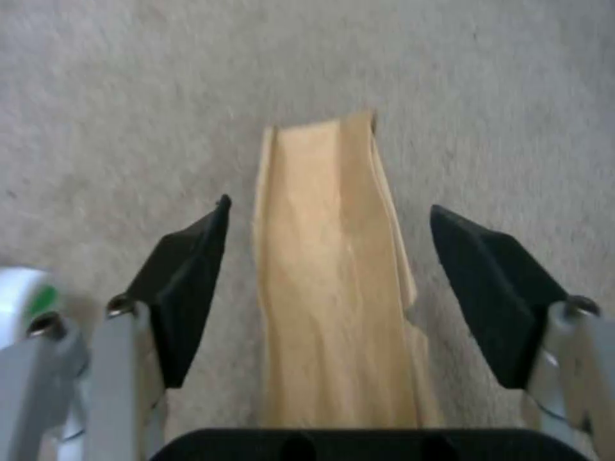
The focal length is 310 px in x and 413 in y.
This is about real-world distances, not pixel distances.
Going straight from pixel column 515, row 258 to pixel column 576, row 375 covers 1.2 inches.
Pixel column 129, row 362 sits 2.7 inches from the camera.
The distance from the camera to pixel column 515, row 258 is 3.9 inches.
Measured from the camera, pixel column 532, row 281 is 3.6 inches away.
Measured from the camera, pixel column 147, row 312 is 3.2 inches away.
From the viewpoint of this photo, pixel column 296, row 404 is 6.3 inches away.
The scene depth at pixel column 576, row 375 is 3.0 inches.
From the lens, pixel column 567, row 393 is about 3.1 inches away.
